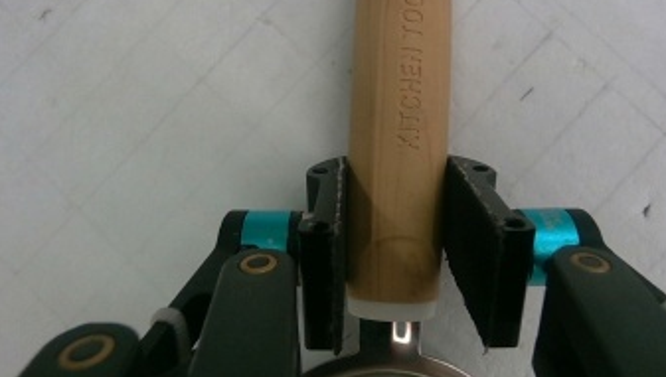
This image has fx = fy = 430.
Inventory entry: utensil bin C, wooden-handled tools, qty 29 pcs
Along the viewing direction, how far away is the point at (467, 299)?
Answer: Roughly 3.1 inches from the viewpoint.
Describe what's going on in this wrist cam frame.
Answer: Two black gripper jaws are closed around the light brown handle of a kitchen tool, near a pale collar where the shiny metal part begins. The handle runs up out of the top of the frame, over a whitish surface with faint lines and a few dark marks.
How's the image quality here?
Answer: A bit soft and grainy
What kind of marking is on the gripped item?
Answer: Stamped capital letters, "KITCHEN TOO", cut off
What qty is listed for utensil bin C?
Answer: 29 pcs
Between the wooden handle at pixel (402, 89) and the point at (591, 271), how far is it?
Answer: Close to 1.9 inches.
